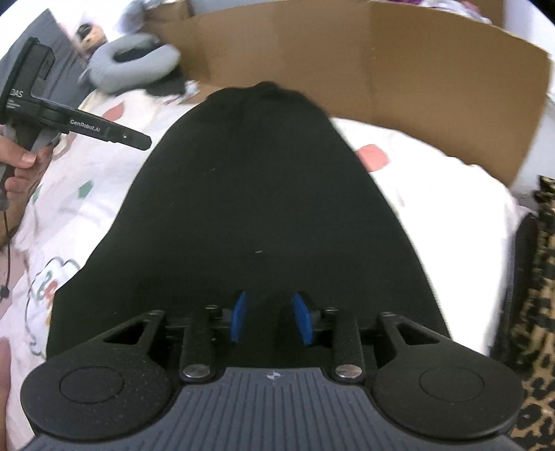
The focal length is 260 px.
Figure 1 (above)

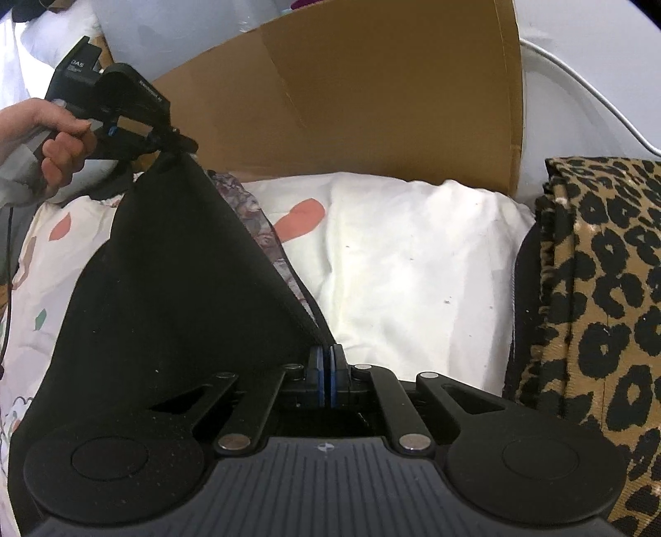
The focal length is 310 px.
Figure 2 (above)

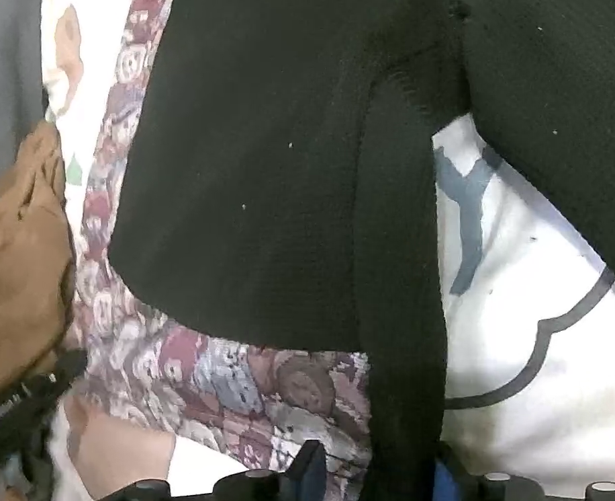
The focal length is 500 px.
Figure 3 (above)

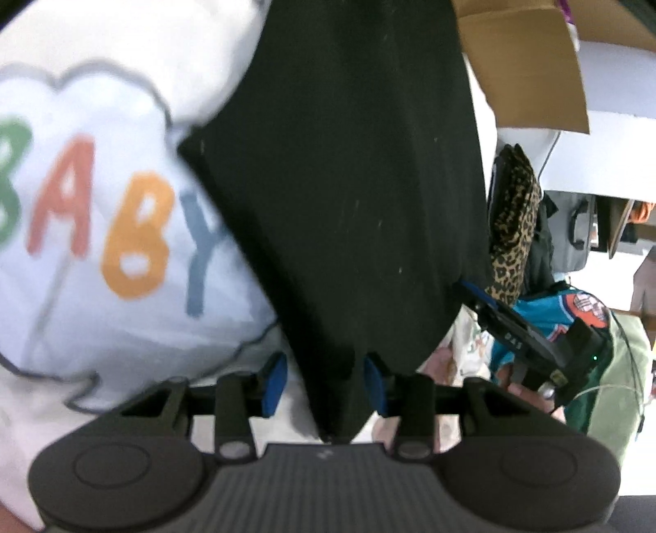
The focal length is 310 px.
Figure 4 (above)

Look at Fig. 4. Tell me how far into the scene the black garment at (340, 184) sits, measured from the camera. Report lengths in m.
0.159 m

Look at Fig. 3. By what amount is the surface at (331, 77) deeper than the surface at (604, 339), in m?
0.079 m

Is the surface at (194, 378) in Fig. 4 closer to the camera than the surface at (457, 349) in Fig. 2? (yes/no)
yes

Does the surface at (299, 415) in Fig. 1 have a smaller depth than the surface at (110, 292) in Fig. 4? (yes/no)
yes

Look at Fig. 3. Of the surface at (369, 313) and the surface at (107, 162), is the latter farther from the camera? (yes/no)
yes

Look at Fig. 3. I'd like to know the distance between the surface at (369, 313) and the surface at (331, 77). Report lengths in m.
0.101 m

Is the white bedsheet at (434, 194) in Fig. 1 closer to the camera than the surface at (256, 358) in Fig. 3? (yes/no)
no

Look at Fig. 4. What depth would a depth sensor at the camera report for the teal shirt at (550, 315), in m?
0.513 m

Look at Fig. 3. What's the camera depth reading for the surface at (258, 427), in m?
0.206 m

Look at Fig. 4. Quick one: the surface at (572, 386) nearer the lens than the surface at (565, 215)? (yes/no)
yes

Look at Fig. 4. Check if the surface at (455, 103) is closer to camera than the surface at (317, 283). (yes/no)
no

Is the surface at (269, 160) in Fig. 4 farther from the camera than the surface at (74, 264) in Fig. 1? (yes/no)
no

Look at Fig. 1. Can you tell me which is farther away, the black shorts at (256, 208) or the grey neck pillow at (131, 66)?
the grey neck pillow

